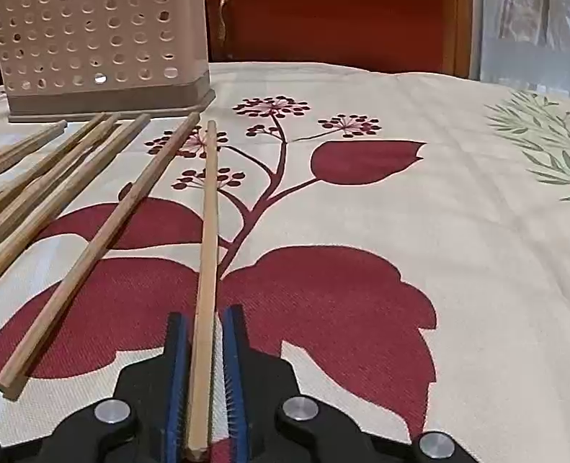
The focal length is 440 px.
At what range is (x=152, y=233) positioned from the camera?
0.594ft

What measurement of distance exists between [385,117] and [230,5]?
424 millimetres

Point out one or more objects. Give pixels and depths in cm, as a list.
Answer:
- perforated holder (91, 32): 27.8 cm

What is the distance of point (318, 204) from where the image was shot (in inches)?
7.93

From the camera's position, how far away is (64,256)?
0.16 meters

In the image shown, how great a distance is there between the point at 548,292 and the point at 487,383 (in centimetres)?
5.7

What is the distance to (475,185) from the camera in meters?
0.22

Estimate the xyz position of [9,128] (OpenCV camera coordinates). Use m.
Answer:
(-0.231, -0.088, 0.315)

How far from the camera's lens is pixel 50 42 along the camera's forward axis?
0.932 ft

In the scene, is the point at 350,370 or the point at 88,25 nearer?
the point at 350,370

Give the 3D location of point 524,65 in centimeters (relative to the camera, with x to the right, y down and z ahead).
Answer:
(75.8, -48.7, 114.7)

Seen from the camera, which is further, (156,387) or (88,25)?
(88,25)

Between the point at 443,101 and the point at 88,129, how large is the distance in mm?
284

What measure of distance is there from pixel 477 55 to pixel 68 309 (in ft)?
4.21

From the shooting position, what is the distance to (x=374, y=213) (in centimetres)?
19.6

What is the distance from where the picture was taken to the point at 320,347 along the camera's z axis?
12.9 cm

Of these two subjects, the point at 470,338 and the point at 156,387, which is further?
the point at 470,338

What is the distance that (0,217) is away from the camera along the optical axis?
0.18m
